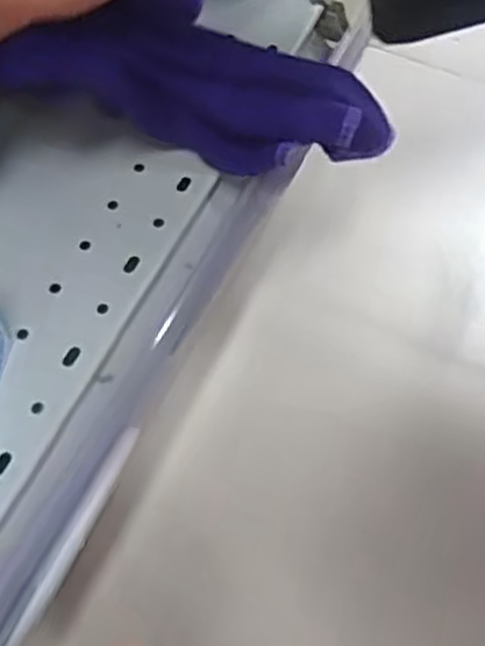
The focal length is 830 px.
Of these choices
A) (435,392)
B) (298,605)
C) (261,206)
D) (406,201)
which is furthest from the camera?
(406,201)

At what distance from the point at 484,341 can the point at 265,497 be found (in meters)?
0.17

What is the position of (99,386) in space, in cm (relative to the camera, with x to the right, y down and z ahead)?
(-6.1, 2.6, 36.0)

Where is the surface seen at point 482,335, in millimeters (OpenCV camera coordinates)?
(151, 6, 536)

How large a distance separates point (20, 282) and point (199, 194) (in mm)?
94

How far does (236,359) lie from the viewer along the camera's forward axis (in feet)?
1.64

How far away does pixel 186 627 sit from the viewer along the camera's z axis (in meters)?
0.46

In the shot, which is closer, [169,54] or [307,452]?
[169,54]

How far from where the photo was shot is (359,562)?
1.546 feet

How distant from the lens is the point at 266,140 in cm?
37.8

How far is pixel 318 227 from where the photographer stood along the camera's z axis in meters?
0.55

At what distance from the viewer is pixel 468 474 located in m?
0.49

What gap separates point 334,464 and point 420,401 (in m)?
0.07

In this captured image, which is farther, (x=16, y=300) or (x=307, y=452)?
(x=307, y=452)

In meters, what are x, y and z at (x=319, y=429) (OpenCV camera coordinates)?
(0.044, 0.059, 0.491)

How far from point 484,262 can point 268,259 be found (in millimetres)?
147

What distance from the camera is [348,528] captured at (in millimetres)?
477

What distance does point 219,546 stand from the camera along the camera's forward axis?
473 millimetres

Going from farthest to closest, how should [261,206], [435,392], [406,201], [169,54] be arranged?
[406,201], [435,392], [261,206], [169,54]

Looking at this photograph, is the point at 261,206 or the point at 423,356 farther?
the point at 423,356

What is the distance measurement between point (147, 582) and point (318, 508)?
0.327ft

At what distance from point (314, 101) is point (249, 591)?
0.849ft

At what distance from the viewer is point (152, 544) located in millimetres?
471
